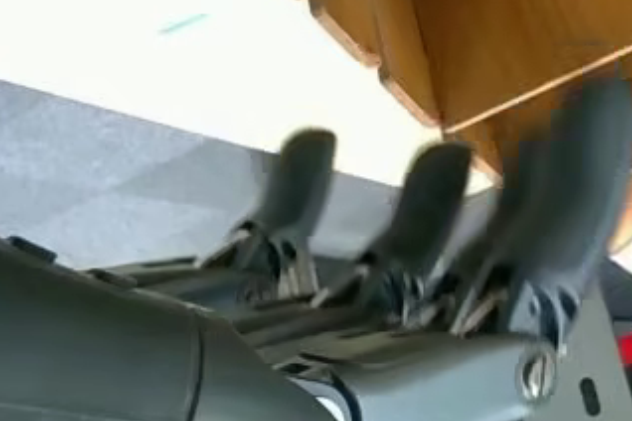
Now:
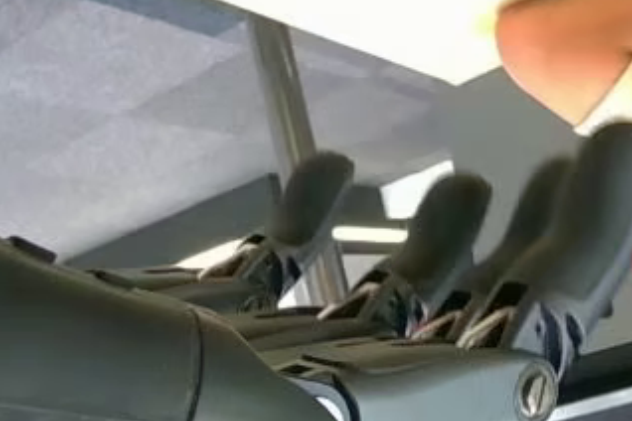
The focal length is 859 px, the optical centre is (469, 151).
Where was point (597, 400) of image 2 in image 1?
out of view
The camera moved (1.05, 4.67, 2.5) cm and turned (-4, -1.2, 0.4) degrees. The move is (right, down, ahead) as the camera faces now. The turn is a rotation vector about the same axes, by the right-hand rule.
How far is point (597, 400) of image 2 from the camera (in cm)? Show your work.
Same point in image 1: out of view, so can't triangulate
Estimated depth ≈ 100.2 cm
